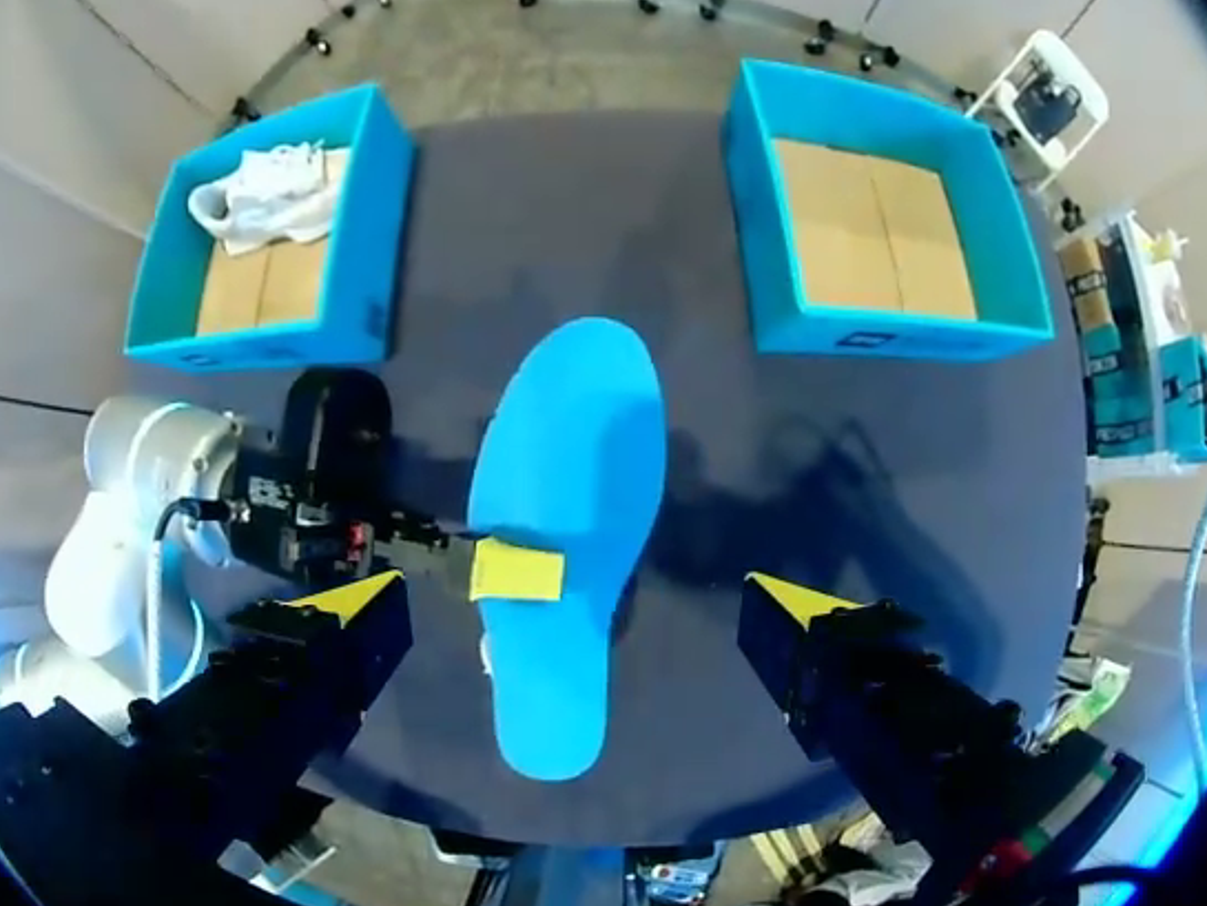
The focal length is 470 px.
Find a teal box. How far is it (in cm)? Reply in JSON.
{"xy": [379, 176], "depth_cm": 44.3}
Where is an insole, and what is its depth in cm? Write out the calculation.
Position in the image: (572, 459)
Edge pixels: (471, 525), (635, 564)
Apparent size = sqrt((635 - 471)^2 + (564 - 525)^2) = 169 px
Real size ≈ 7.8 cm
Distance from the camera = focal length * real size / apparent size = 470 * 7.8 / 169 = 21.7 cm
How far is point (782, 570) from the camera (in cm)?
45.0
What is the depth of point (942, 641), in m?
0.418
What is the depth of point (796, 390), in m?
0.470
